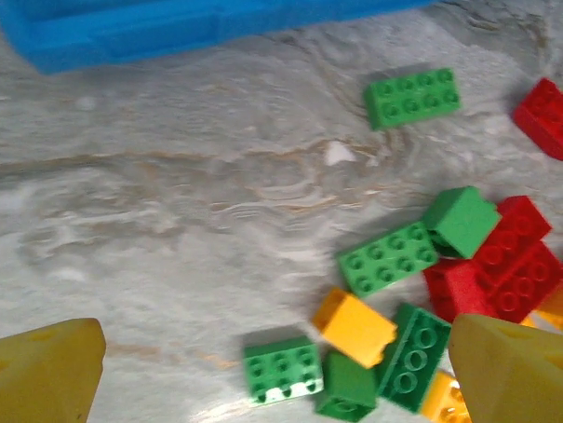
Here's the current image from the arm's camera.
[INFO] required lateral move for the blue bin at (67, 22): left
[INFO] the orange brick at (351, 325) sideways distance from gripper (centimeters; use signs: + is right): 5
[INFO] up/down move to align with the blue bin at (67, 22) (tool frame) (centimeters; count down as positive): -7
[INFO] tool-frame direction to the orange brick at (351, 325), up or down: down
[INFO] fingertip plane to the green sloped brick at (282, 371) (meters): 0.09
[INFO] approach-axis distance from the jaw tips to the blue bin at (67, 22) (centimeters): 15
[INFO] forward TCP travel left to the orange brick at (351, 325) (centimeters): 10
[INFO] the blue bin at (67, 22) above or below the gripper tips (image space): above
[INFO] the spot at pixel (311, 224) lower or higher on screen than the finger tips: higher
